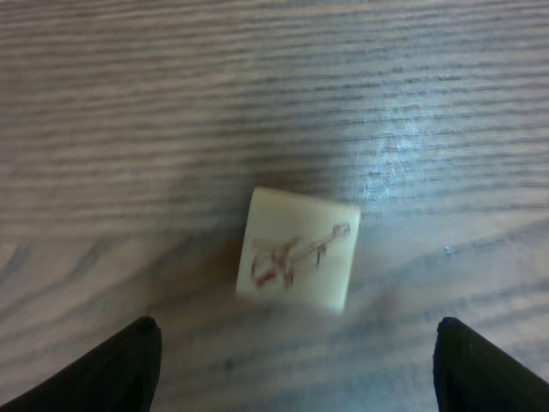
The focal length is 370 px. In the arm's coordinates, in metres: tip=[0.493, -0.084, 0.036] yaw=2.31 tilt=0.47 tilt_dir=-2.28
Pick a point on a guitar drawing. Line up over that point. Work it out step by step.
Guitar drawing: pixel (297, 266)
Spot straight below the gripper: (295, 304)
Error right in the picture ≈ 0.001 m
Error up in the picture ≈ 0.018 m
Picture right, in the arm's axes = (cos(yaw), sin(yaw)) = (cos(2.31), sin(2.31)) = (-0.674, 0.739)
Picture up, in the arm's axes = (-sin(yaw), cos(yaw)) = (-0.739, -0.674)
Move = error right · picture right + error up · picture up = 0.001 · (-0.674, 0.739) + 0.018 · (-0.739, -0.674) = (-0.014, -0.011) m
Target = tip + move = (0.493, -0.084) + (-0.014, -0.011) = (0.479, -0.095) m
Distance to move = √((-0.014)² + (-0.011)²) = 0.018 m
Lined up to begin with (within 0.02 m)? 0.018 < 0.02, so yes
